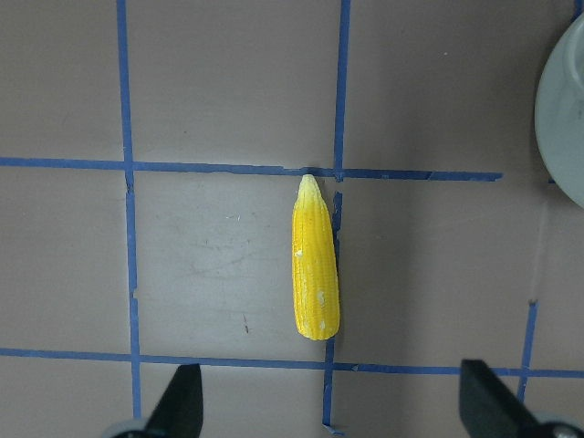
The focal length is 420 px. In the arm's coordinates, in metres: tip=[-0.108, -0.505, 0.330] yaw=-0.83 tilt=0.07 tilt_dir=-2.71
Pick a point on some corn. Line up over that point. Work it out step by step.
Corn: pixel (315, 283)
Going straight down, the gripper lands at: (312, 226)
Gap right in the picture ≈ 0.003 m
Gap up in the picture ≈ -0.061 m
Picture right, in the arm's axes = (cos(yaw), sin(yaw)) = (cos(-0.83), sin(-0.83)) = (0.675, -0.738)
Picture up, in the arm's axes = (-sin(yaw), cos(yaw)) = (0.738, 0.675)
Move = gap right × picture right + gap up × picture up = 0.003 × (0.675, -0.738) + (-0.061) × (0.738, 0.675) = (-0.043, -0.043) m
Target = tip + move = (-0.108, -0.505) + (-0.043, -0.043) = (-0.151, -0.548) m
Distance to move = √((-0.043)² + (-0.043)²) = 0.061 m
Lined up to begin with (within 0.02 m)? 0.061 ≥ 0.02, so no
